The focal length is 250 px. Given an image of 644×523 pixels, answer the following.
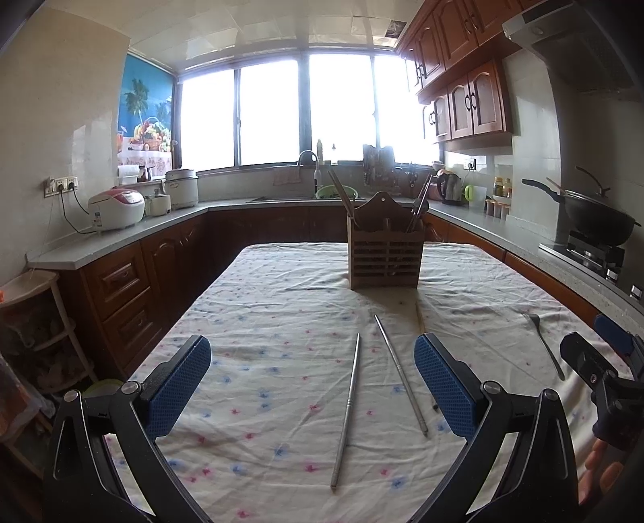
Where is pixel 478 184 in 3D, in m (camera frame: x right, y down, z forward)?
(1.274, -0.597, 1.490)

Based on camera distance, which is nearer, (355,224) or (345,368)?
(345,368)

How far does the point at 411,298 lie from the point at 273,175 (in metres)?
1.88

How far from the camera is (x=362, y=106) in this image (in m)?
1.97

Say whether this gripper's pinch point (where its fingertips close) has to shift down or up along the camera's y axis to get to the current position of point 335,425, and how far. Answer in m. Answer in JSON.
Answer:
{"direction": "down", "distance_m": 0.120}

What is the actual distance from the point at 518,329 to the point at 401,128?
88.94 inches

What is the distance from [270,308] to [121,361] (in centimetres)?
87.1

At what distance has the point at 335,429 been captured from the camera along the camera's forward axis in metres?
0.20

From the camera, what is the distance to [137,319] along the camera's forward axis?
91.5cm

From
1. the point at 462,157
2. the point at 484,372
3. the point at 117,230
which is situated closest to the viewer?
the point at 484,372

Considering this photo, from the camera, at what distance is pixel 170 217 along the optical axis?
1292 mm

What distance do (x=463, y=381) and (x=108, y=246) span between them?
1089mm

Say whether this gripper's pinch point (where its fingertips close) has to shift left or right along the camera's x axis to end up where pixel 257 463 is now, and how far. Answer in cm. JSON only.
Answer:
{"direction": "left", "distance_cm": 4.5}

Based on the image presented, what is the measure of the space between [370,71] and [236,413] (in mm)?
2669

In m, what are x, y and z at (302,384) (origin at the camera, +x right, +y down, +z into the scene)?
(-0.008, 0.135, 0.255)

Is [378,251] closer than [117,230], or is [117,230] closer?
[378,251]

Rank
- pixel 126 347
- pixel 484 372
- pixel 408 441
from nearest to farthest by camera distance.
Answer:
1. pixel 408 441
2. pixel 484 372
3. pixel 126 347

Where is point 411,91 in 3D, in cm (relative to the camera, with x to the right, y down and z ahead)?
(87.6, -148.2, 163.1)

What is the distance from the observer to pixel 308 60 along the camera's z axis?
180.7cm

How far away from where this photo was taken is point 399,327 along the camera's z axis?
1.152ft

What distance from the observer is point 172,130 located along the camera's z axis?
200.9 cm

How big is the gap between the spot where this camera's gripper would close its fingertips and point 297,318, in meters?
0.27

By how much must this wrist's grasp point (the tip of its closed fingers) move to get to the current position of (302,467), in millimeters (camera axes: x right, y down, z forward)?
(-6, 136, 27)

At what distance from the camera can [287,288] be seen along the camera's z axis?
49.6 cm

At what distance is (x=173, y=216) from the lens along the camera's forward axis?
1.30m

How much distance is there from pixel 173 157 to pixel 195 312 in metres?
2.42

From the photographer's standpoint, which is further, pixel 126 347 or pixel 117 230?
pixel 117 230
